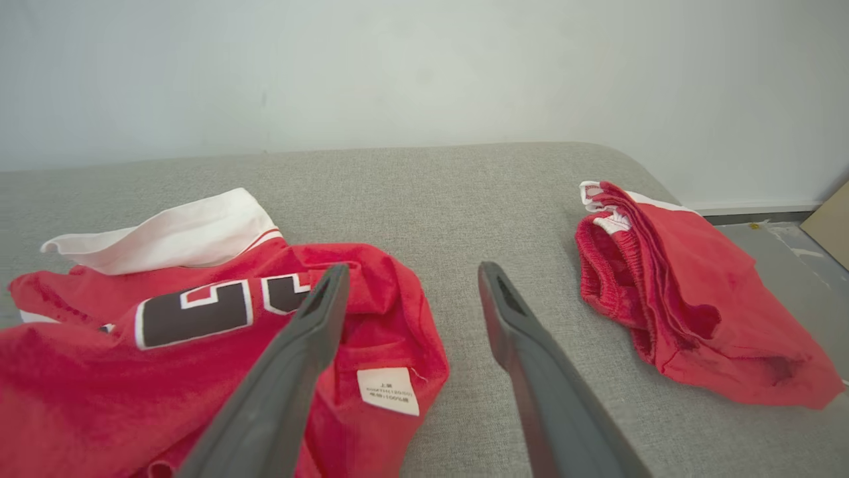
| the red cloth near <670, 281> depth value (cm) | 20 |
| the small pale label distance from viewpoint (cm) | 16 |
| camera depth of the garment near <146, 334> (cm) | 13 |
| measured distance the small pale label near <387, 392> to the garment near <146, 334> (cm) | 11 |
